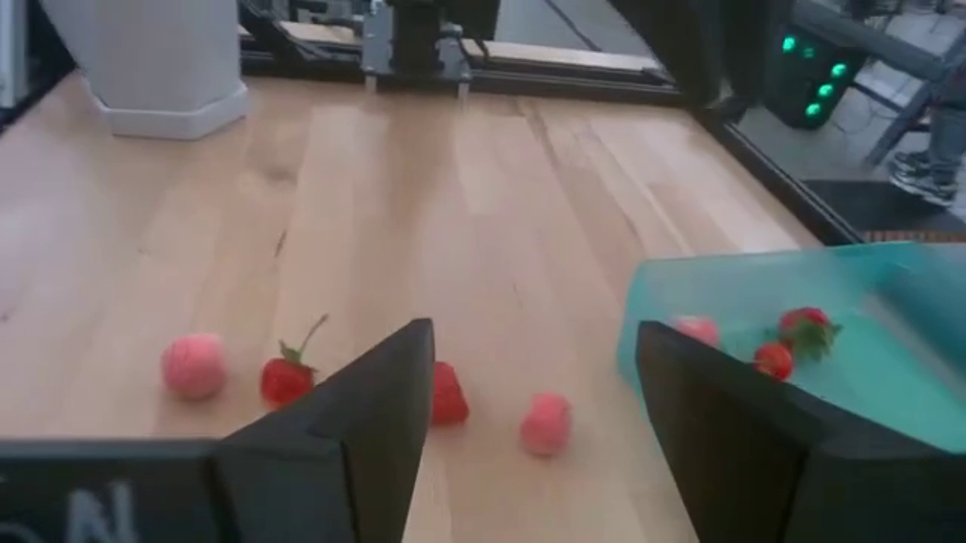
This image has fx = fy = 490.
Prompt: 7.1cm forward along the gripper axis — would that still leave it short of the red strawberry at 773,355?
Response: yes

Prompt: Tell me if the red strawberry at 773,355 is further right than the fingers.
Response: yes

